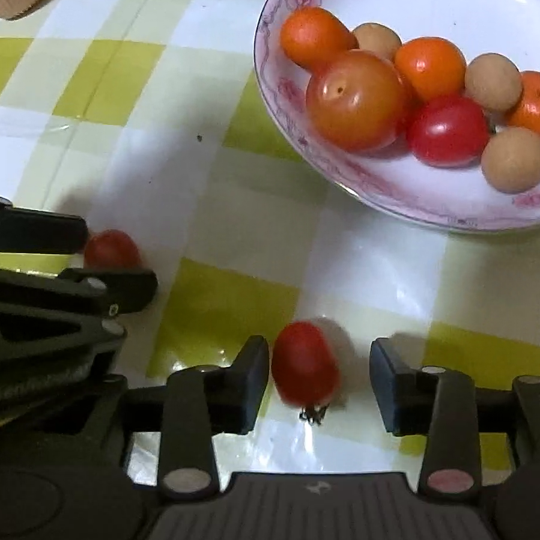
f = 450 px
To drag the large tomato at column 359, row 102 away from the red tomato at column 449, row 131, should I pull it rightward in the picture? no
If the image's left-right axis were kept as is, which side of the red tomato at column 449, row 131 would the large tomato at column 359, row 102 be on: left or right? left
